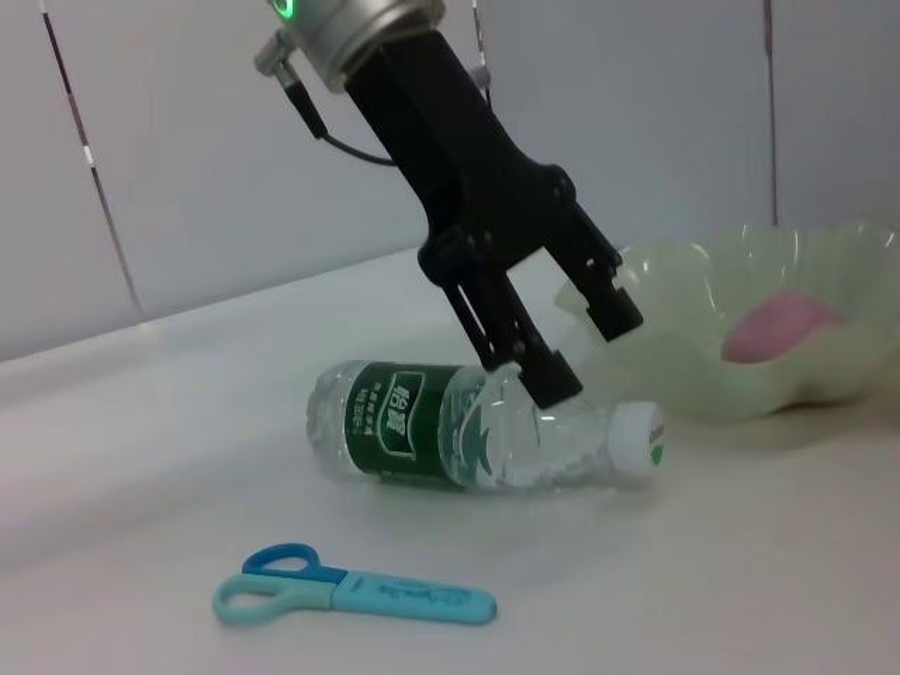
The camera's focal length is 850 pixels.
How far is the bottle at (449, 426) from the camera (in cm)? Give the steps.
Physical span ≈ 18.1 cm
Edge pixels: (308, 421), (663, 435)
Span in the image = √((663 - 308)² + (435 - 421)²) = 355 px
Distance from the camera = focal length · physical span / span in the image = 850 · 18.1 / 355 = 43.3 cm
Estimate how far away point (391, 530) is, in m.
0.405
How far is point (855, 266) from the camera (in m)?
0.526
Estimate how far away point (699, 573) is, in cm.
34.1
